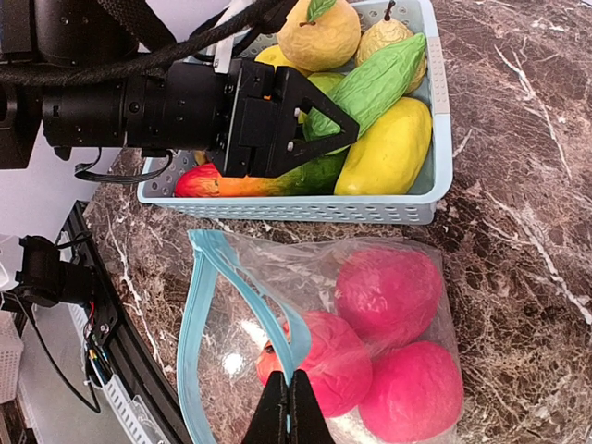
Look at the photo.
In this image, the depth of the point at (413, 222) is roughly 24.7 centimeters.
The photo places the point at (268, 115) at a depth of 16.5 centimeters.
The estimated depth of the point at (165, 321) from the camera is 35.2 centimeters.
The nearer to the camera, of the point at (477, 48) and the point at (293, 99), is the point at (293, 99).
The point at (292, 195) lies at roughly 25.8 centimeters from the camera.
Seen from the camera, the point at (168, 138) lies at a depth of 17.0 centimeters.
